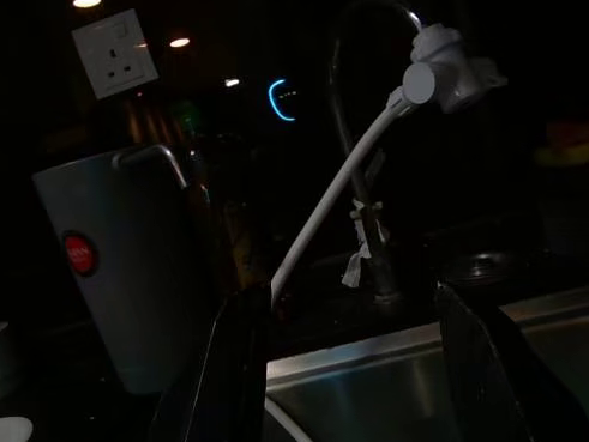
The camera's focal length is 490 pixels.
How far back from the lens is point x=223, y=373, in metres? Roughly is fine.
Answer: The depth of point x=223, y=373 is 0.07 m.
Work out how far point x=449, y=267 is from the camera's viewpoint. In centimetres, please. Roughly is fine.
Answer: The camera sees point x=449, y=267 at a depth of 53 cm.
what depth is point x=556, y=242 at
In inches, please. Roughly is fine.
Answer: Point x=556, y=242 sits 19 in from the camera.
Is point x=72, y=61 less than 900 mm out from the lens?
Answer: yes
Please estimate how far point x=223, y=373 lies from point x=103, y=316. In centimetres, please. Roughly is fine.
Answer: Going straight from point x=223, y=373 to point x=103, y=316 covers 44 cm.
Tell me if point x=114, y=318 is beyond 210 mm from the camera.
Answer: yes
